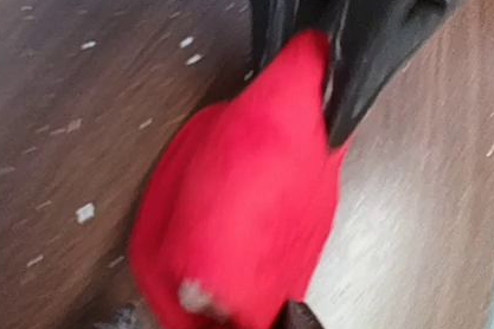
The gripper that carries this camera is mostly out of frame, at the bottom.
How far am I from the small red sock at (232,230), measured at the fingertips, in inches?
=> 1.4 in
